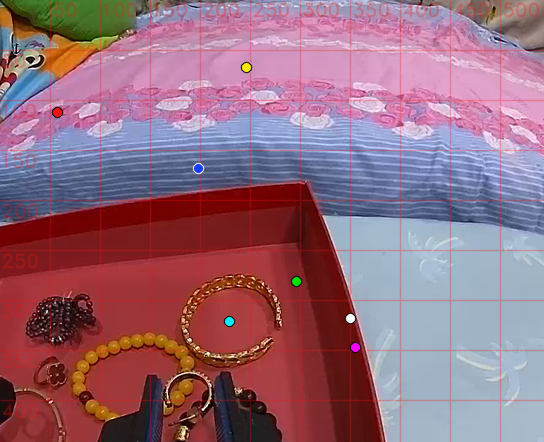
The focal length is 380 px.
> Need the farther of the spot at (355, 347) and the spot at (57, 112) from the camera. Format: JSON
{"answer": "spot at (57, 112)"}
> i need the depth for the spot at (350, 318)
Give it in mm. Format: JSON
{"answer_mm": 153}
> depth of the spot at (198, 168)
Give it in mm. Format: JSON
{"answer_mm": 313}
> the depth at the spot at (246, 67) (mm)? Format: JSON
{"answer_mm": 462}
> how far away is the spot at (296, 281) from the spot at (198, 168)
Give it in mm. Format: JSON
{"answer_mm": 138}
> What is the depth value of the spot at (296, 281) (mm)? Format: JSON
{"answer_mm": 230}
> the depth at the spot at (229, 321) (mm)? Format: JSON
{"answer_mm": 208}
